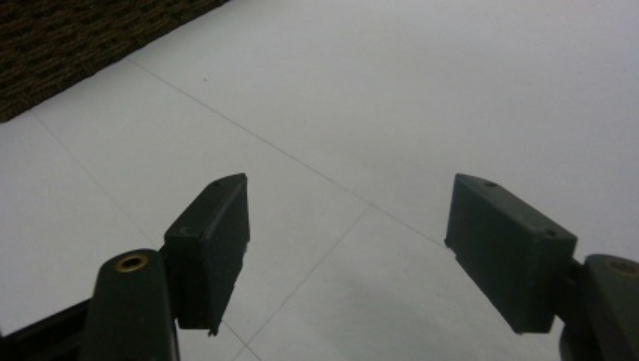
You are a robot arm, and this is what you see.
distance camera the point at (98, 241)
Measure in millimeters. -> 186
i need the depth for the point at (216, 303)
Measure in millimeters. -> 73
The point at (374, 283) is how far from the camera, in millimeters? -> 153
